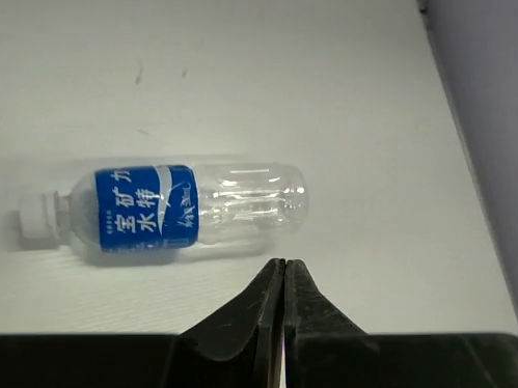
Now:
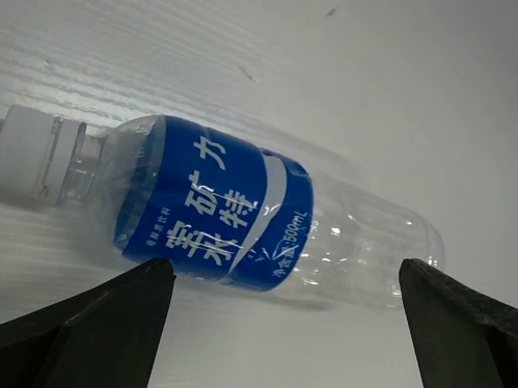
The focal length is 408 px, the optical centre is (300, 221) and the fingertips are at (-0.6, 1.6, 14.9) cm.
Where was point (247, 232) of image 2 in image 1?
[157, 207]
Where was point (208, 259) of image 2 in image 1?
[144, 230]
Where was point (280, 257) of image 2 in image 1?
[185, 215]
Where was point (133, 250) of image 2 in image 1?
[103, 240]
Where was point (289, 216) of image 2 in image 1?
[180, 192]
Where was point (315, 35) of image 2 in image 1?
[179, 92]
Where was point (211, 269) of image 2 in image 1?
[150, 235]
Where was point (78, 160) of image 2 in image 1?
[59, 209]
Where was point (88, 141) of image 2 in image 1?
[62, 199]
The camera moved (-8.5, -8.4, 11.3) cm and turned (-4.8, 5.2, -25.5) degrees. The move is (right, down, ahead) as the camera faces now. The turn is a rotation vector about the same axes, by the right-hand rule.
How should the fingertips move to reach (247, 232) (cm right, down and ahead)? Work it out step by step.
Same point in image 1: (157, 207)
Lens distortion: small
Without the rotation = (157, 207) rotated by (4.8, -5.2, 25.5) degrees = (142, 101)
Shift in y = 101 - 232 = -131 px
Pixels from centre = 101 - 221 = -120 px
Depth = (focal length * move down - pixels from centre * move ahead) / shift = (408 * (-8.4) - (-120) * 11.3) / (-131) = (-3427.2 - (-1356)) / (-131) = -2071.2 / (-131) = 15.8 cm
Right of the camera = (x - centre x) * depth / focal length = (247 - 300) * 15.8 / 408 = -2.1 cm
Down from the camera = (y - centre y) * depth / focal length = (232 - 221) * 15.8 / 408 = 0.4 cm
Offset = (right, down, depth) - fingertips = (-2.1, 0.4, 15.8) - (-0.6, 1.6, 14.9) = (-1.5, -1.2, 0.9) cm
If I closed now, would that point be between the fingertips? maybe
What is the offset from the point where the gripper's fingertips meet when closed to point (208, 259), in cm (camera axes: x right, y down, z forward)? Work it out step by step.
Same point in image 1: (144, 230)
Lens distortion: small
Without the rotation = (144, 230) rotated by (4.8, -5.2, 25.5) degrees = (119, 117)
Shift in y = 117 - 259 = -142 px
Pixels from centre = 117 - 221 = -104 px
Depth = (focal length * move down - pixels from centre * move ahead) / shift = (408 * (-8.4) - (-104) * 11.3) / (-142) = (-3427.2 - (-1175.2)) / (-142) = -2252 / (-142) = 15.9 cm
Right of the camera = (x - centre x) * depth / focal length = (208 - 300) * 15.9 / 408 = -3.6 cm
Down from the camera = (y - centre y) * depth / focal length = (259 - 221) * 15.9 / 408 = 1.5 cm
Offset = (right, down, depth) - fingertips = (-3.6, 1.5, 15.9) - (-0.6, 1.6, 14.9) = (-3.0, -0.1, 1.0) cm
If I closed now, would that point be between the fingertips? maybe
